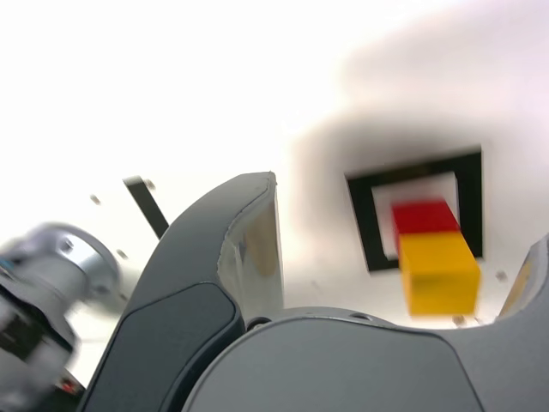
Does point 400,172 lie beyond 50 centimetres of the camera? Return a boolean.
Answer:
False
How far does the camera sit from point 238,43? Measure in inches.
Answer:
8.9 inches.
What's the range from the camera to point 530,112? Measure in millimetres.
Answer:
219 millimetres.
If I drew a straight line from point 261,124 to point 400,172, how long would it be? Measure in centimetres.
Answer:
11.2 centimetres.
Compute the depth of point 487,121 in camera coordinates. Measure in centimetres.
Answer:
22.7 centimetres.
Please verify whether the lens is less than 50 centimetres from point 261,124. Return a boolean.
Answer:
True
